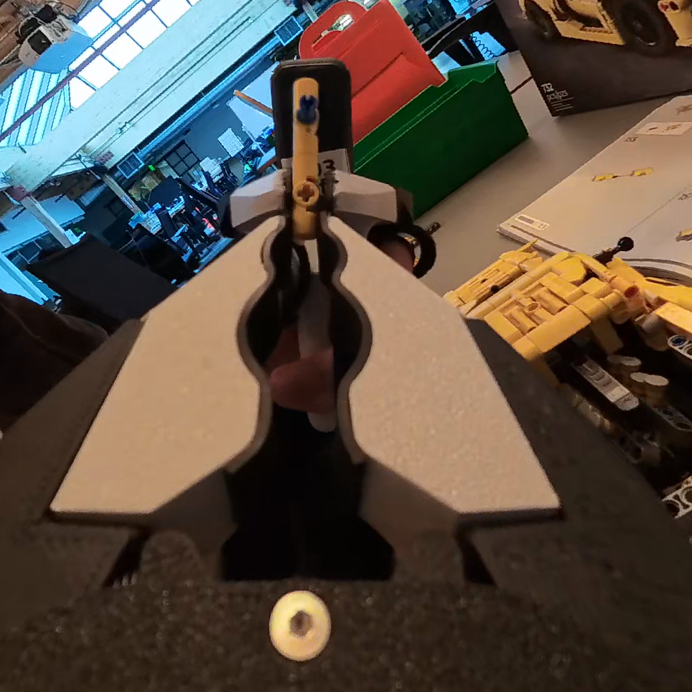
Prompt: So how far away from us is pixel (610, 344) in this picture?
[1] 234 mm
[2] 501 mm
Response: 1

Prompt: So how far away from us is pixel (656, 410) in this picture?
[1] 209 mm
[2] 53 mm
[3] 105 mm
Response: 1

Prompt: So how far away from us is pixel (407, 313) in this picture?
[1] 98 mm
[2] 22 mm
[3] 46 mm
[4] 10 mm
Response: 1

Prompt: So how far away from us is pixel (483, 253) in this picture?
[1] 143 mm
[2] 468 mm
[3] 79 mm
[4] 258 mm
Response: 2

